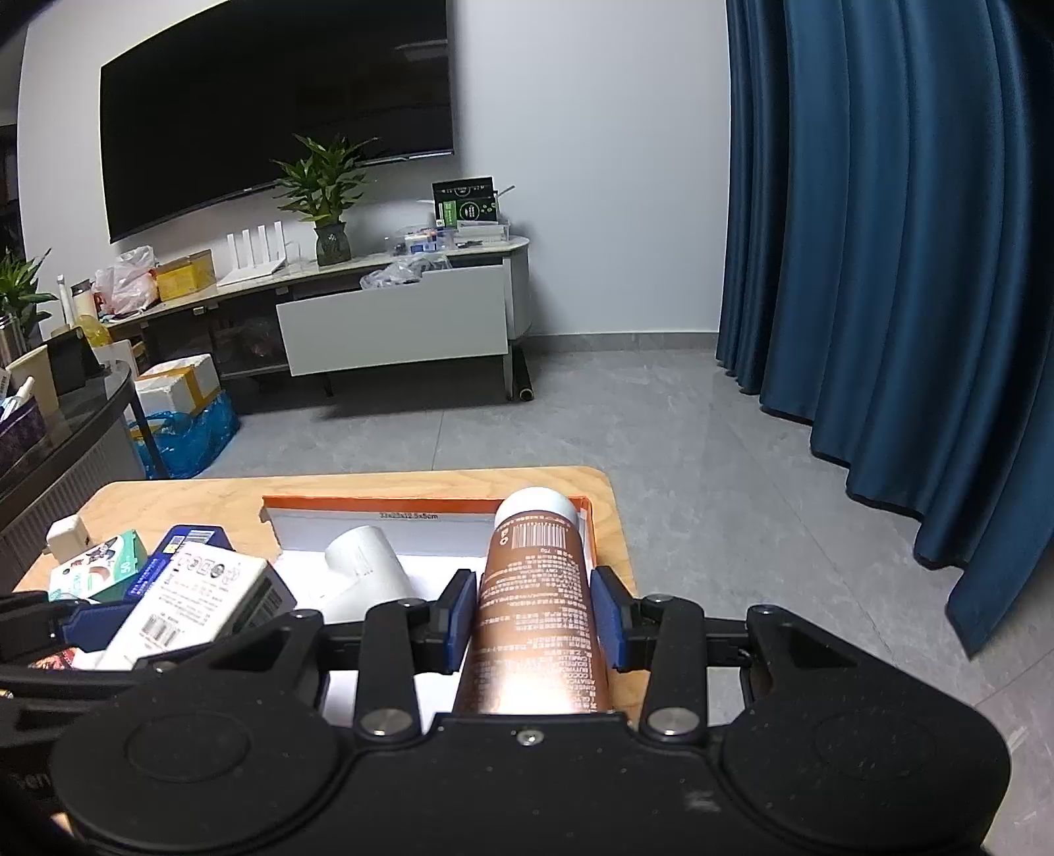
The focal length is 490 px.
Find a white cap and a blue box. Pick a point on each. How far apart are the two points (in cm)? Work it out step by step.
White cap: pixel (532, 498), depth ≈ 17.0 cm
Blue box: pixel (163, 551), depth ≈ 29.2 cm
Gap across the image ≈ 28.5 cm
Depth gap = 29.2 − 17.0 = 12.2 cm
Total distance = √(gap across the image² + depth gap²) = √(28.5² + 12.2²) = 31.0 cm
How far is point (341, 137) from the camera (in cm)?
123.9
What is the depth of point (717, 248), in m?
1.560
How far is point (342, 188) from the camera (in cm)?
119.7
